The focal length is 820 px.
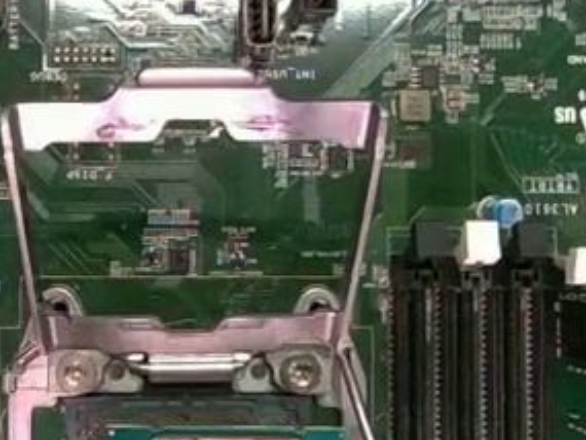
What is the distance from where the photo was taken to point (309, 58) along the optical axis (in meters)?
0.180

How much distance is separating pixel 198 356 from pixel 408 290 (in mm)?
47

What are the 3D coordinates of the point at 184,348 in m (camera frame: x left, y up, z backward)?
(0.023, -0.027, -0.168)

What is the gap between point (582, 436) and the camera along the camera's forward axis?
168 millimetres

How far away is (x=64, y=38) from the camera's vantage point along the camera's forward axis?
0.564 feet

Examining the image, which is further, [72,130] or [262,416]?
[262,416]

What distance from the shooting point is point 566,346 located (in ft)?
0.573

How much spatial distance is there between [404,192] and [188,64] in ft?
0.179

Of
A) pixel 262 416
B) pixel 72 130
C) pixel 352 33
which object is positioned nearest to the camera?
pixel 72 130

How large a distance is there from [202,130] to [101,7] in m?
0.035

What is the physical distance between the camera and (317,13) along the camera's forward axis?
0.172 metres

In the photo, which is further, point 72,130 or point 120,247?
point 120,247

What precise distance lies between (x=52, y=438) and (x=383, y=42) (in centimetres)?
11.1

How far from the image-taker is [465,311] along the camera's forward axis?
17.9 centimetres

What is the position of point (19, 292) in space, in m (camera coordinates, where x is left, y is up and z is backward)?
(0.058, -0.016, -0.168)

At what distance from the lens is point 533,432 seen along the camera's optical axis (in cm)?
18.1

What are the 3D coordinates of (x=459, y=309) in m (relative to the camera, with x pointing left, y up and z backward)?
(-0.035, -0.019, -0.179)

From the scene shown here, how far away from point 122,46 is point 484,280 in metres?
0.091

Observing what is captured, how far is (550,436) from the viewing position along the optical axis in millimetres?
179

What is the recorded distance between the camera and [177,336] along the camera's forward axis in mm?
169

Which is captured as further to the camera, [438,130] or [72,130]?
[438,130]

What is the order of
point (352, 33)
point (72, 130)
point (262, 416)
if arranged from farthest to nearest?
point (352, 33)
point (262, 416)
point (72, 130)
